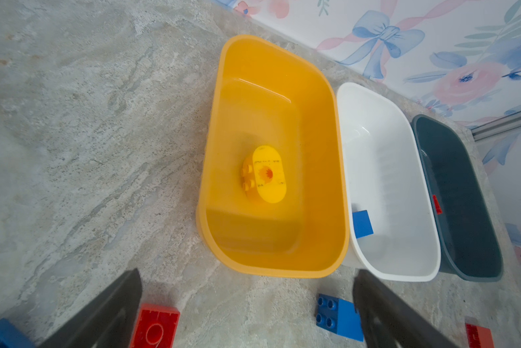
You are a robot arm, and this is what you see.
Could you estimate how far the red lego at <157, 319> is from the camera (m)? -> 0.183 m.
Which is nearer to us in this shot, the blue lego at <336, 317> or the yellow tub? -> The blue lego.
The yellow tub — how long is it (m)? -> 0.245 m.
